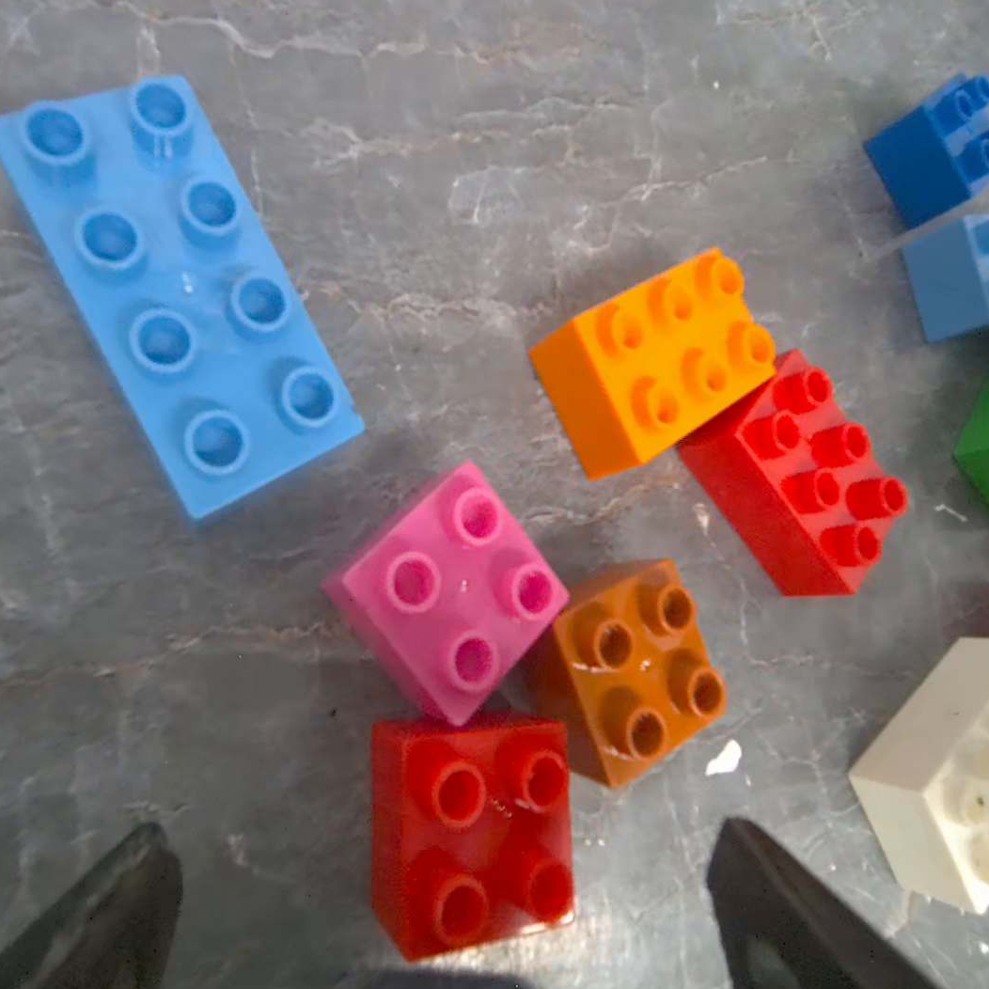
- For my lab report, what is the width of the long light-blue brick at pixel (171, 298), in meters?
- 0.031 m
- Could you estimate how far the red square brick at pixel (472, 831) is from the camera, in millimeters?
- 104 mm
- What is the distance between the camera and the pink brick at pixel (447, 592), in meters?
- 0.110 m
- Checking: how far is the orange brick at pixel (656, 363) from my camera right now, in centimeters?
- 13.4 cm
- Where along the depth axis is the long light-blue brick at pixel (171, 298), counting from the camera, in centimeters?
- 9.9 cm
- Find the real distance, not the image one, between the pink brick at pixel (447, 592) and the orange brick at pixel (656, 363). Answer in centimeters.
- 6.6 cm
